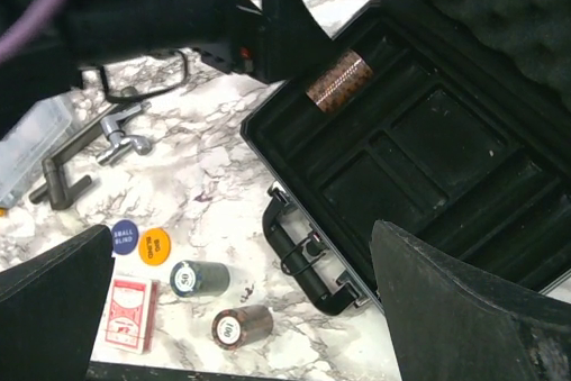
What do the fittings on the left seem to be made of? Shiny metal
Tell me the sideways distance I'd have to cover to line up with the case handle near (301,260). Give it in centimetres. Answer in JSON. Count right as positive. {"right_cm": 5.3}
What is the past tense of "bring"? The past tense of "bring" is "brought".
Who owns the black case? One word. Unknown
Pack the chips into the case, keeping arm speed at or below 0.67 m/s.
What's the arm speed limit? The arm speed limit is 0.67 m/s.
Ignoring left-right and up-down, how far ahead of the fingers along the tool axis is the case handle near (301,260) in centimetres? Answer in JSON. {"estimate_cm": 15.6}
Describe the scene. An open black case with a divided interior lies on a marble-patterned surface. Stacks of poker chips, two blind buttons and a red and white card box are beside it. Some metal fittings and a clear plastic container are off to the left.
